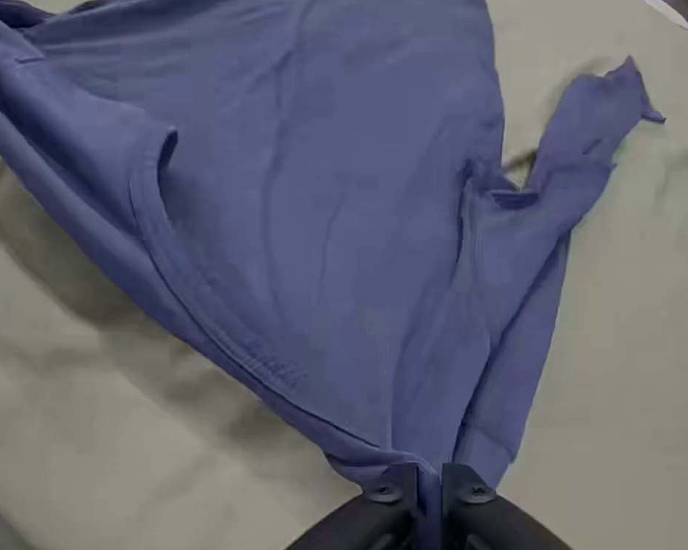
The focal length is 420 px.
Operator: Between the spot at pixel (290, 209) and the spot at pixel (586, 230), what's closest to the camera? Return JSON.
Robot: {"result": "spot at pixel (290, 209)"}
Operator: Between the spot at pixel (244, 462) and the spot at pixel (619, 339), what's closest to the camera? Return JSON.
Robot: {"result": "spot at pixel (244, 462)"}
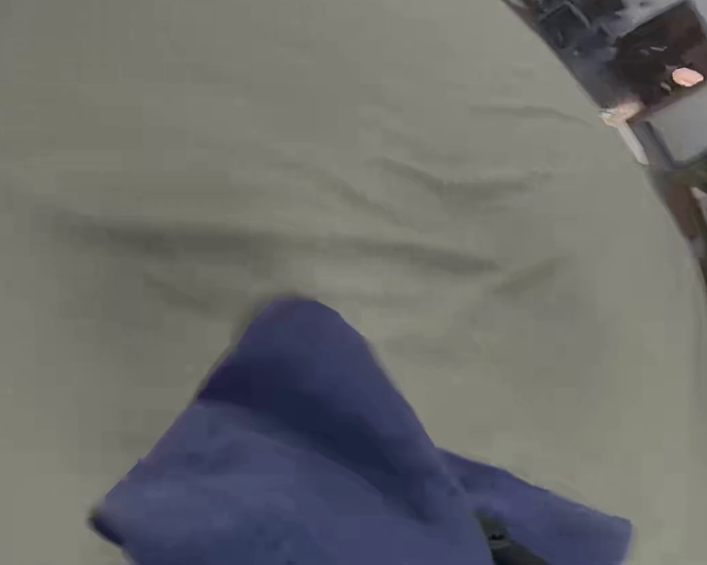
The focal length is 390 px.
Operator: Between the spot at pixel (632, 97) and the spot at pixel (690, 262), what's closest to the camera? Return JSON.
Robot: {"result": "spot at pixel (690, 262)"}
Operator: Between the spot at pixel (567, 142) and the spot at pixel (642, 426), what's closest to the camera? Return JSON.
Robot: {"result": "spot at pixel (642, 426)"}
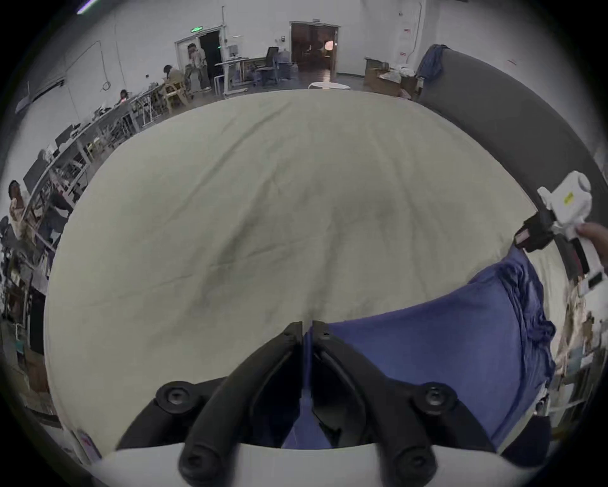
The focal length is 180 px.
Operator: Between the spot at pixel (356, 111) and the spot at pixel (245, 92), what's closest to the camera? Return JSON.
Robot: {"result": "spot at pixel (356, 111)"}
